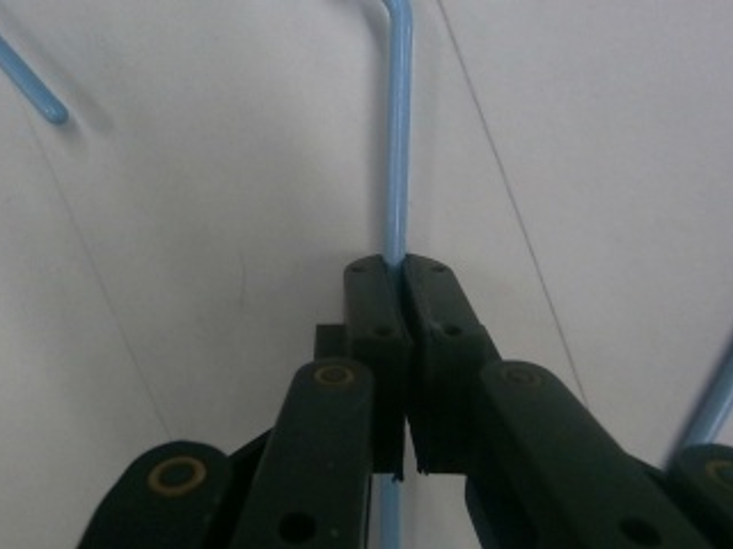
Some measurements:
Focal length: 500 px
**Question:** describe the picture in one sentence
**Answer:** A dark gripper holds a bent blue rod over a white surface marked with thin lines, with parts of other blue rods at the left and right edges.

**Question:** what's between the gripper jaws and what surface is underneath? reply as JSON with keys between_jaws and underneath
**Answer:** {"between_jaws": "blue rod", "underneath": "white surface"}

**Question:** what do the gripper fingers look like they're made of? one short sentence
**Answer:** They look like they're made of plastic.

**Question:** Taking depth into account, what's the distance between the surface at x=230, y=129 and the thin blue rod at x=397, y=147 (cm)? Round it.
**Answer:** 4

**Question:** Estimate the distance from the camera to the thin blue rod at x=397, y=147. In cm, please. Round it.
**Answer:** 11

**Question:** Tell me how far into the scene the surface at x=550, y=300 sits, measured from the camera. In cm, please. Round it.
**Answer:** 11

